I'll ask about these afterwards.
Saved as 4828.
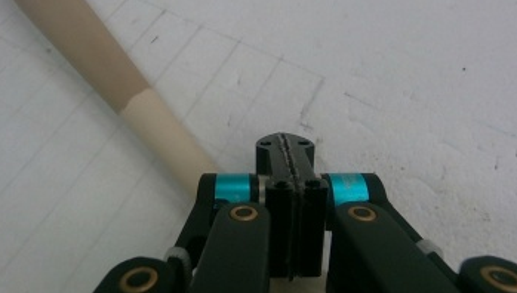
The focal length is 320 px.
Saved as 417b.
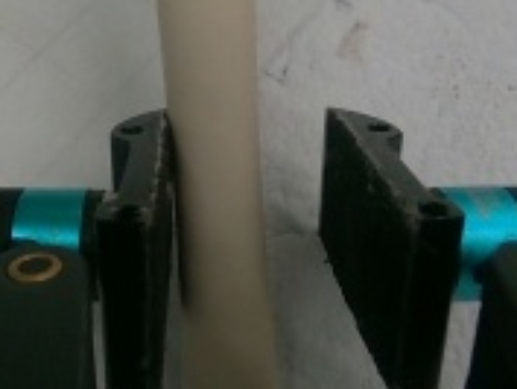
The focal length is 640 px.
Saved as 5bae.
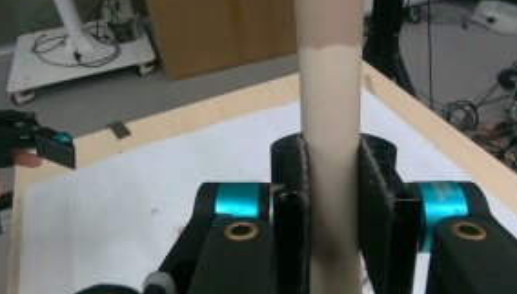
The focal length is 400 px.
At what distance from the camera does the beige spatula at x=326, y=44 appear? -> 0.081 m.
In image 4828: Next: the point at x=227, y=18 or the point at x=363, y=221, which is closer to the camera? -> The point at x=363, y=221.
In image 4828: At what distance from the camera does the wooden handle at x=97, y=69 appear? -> 0.126 m.
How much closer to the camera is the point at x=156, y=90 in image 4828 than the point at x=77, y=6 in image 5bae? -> 2.195 m.
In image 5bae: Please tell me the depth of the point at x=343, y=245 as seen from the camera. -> 0.096 m.
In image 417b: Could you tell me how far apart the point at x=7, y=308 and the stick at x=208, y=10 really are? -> 0.046 m.
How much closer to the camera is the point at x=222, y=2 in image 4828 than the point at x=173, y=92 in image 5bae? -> 1.794 m.
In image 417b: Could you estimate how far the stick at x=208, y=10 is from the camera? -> 0.083 m.
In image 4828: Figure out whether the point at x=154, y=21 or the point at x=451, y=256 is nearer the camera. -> The point at x=451, y=256.
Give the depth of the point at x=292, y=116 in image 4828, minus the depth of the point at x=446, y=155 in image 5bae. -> -0.380 m.
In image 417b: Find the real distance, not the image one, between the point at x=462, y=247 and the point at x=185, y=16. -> 0.045 m.
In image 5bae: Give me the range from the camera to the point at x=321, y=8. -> 0.079 m.
